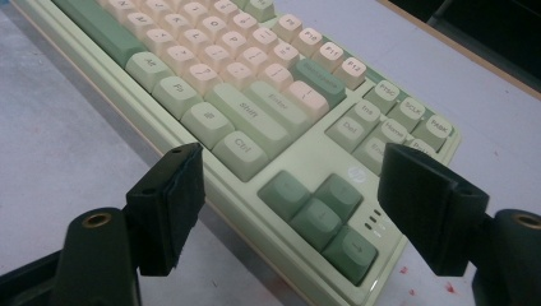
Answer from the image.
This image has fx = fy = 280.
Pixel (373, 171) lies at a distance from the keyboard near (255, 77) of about 0.088 m.
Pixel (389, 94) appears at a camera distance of 0.175 m.
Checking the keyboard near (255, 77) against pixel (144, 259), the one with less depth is pixel (144, 259).
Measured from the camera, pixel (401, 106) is 0.172 m away.
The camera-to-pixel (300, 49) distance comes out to 0.192 m.
